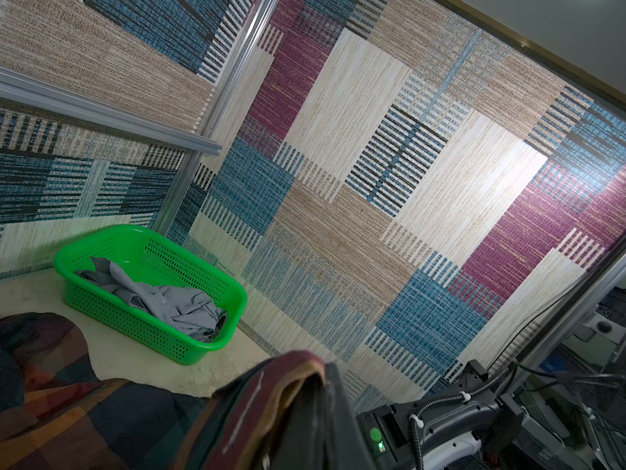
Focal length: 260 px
sensor-to-surface at (x=419, y=197) distance (cm)	64.8
sensor-to-surface at (x=211, y=80) distance (cm)	69.5
sensor-to-surface at (x=448, y=372) distance (cm)	70.2
sensor-to-surface at (x=424, y=62) distance (cm)	59.7
sensor-to-surface at (x=591, y=311) distance (cm)	57.9
